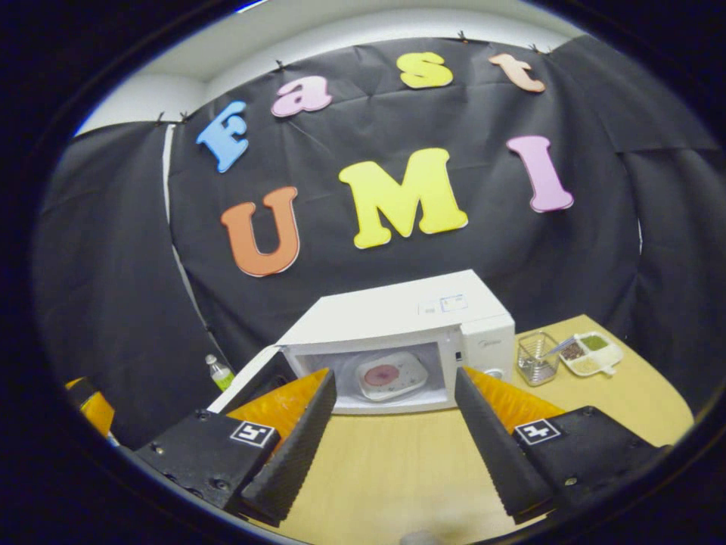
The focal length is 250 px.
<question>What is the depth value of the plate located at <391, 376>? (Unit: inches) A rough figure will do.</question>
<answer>20in</answer>
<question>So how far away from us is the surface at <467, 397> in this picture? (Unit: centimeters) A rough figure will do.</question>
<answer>11cm</answer>
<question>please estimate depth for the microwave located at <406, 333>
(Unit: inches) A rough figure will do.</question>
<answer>14in</answer>
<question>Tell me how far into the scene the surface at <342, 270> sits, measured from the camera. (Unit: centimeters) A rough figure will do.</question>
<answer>75cm</answer>
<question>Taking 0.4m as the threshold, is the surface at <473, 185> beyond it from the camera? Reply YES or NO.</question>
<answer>YES</answer>
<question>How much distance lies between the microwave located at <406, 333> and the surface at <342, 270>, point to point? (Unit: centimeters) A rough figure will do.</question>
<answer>43cm</answer>
